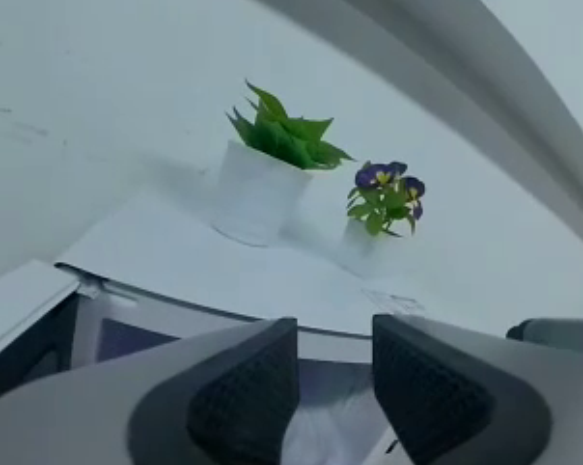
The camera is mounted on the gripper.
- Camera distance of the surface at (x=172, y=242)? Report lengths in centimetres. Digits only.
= 26.1
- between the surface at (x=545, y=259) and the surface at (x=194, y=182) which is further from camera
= surface at (x=545, y=259)
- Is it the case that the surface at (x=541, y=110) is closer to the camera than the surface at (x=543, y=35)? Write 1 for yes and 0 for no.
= 0
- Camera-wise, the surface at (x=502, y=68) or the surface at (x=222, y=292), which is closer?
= surface at (x=222, y=292)
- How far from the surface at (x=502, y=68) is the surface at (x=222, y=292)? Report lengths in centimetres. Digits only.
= 66.6
